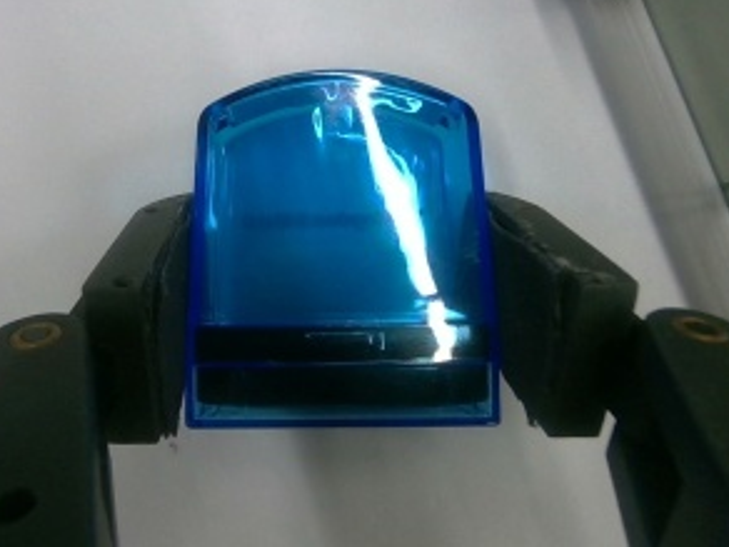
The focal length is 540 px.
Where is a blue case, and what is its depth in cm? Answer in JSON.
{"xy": [343, 318], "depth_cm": 8.1}
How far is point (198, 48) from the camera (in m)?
0.113
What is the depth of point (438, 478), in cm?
10.4
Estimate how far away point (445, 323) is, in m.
0.080
